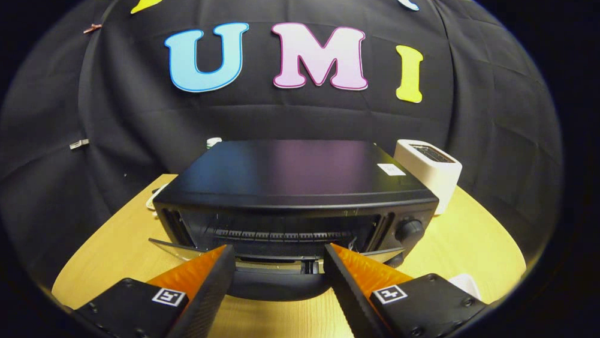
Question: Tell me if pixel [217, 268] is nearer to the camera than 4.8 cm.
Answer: Nope

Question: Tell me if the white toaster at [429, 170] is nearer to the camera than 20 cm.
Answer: Nope

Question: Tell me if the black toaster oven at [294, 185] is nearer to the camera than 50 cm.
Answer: Yep

